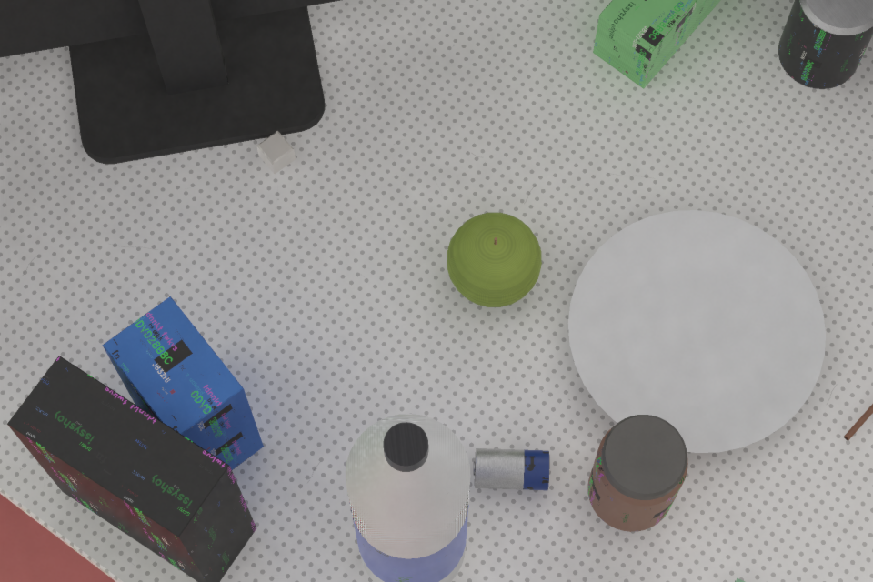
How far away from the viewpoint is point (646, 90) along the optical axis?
161.1cm

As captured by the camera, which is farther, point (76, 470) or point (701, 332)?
point (701, 332)

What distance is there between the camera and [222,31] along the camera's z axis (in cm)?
162.2

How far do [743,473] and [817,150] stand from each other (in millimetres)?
308

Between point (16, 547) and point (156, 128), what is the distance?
83.7 centimetres

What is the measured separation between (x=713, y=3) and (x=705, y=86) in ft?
0.259

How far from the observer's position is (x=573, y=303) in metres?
1.515

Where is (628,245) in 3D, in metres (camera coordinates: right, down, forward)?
(0.167, -0.040, 1.539)

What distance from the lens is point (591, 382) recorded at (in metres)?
1.493

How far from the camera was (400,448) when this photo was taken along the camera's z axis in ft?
3.850

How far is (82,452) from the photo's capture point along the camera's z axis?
128.3 centimetres

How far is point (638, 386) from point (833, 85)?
339 millimetres

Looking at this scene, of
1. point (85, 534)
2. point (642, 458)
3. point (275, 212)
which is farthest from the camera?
point (275, 212)

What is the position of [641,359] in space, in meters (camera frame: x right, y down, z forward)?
(0.175, 0.059, 1.518)

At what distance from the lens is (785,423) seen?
1.478 metres

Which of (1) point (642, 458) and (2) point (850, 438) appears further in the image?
(2) point (850, 438)

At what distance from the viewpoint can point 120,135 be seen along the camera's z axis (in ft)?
5.201
